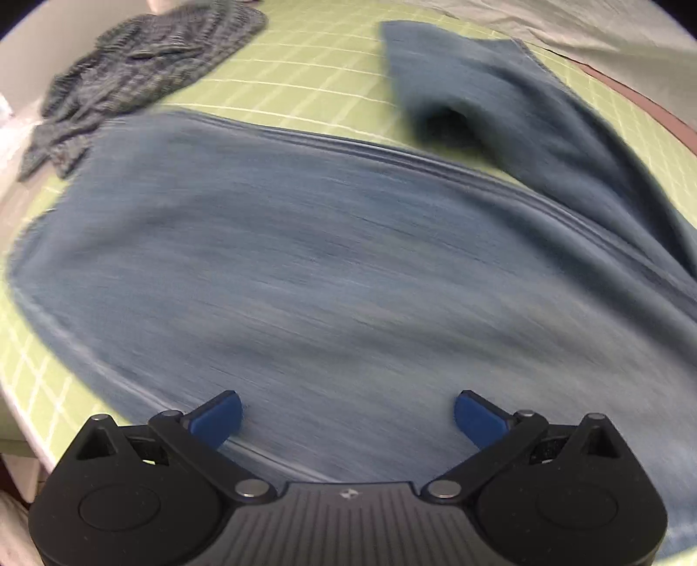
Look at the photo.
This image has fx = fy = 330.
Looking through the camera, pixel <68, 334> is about 151 millimeters away.
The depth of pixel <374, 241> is 149 millimeters.
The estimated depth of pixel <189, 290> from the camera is 151 millimeters.
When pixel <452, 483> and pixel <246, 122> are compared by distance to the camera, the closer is pixel <452, 483>.
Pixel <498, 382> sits 127 millimeters from the camera.
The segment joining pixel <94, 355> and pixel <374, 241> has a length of 168 millimeters.
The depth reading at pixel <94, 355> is 145 millimeters.
